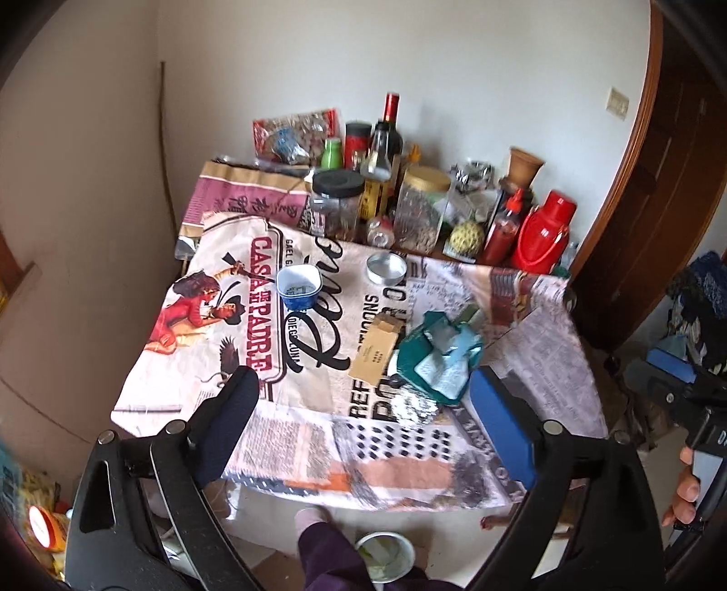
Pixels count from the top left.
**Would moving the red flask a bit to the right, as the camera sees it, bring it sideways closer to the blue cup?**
no

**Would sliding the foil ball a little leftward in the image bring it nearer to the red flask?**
no

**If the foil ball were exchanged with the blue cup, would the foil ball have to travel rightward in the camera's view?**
no

